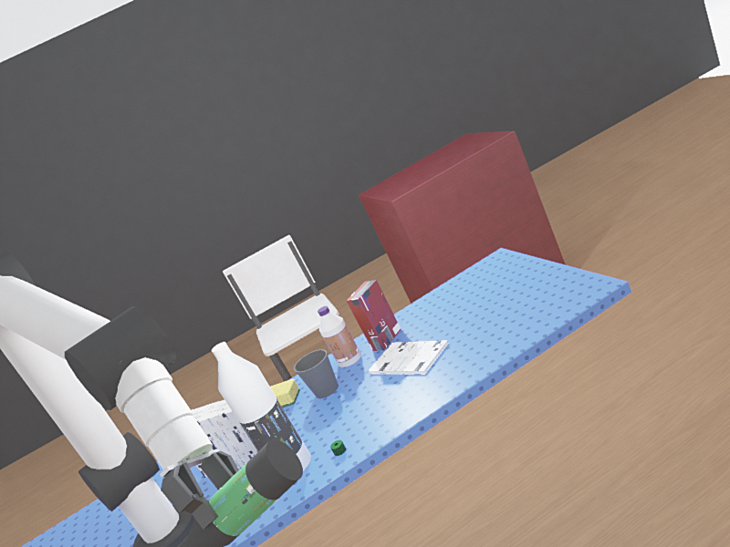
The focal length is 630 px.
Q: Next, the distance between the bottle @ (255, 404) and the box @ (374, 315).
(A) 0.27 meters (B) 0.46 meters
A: B
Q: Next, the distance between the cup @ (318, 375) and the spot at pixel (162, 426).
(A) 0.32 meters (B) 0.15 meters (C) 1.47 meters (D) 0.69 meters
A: D
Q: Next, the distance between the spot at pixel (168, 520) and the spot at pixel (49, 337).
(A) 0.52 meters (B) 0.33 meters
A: A
